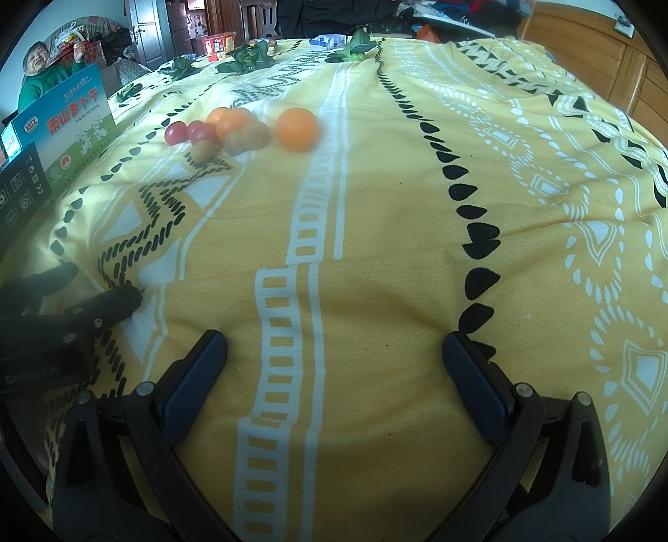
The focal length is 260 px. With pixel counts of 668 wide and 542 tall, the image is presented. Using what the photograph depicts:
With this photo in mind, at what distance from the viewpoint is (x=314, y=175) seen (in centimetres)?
16.1

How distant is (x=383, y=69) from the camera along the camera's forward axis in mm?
373

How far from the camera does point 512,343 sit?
0.086 metres

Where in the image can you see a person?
[40, 77]

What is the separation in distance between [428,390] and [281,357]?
6.0cm

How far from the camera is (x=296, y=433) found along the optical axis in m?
0.077

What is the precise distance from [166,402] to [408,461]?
0.264 feet

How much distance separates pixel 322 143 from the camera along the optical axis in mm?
186

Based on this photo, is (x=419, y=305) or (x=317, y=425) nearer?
(x=317, y=425)

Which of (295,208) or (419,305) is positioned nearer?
(419,305)

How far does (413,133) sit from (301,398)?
7.86 inches

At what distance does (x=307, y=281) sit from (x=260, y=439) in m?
0.067

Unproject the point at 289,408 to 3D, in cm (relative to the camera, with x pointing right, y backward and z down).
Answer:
(-1.5, -8.4, 5.3)

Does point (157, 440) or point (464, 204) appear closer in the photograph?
point (157, 440)

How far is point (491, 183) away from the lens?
13.5 cm

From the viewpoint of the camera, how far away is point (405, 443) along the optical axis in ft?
0.233

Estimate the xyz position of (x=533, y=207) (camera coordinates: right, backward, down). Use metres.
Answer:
(0.126, -0.118, -0.036)

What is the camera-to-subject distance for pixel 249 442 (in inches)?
2.84
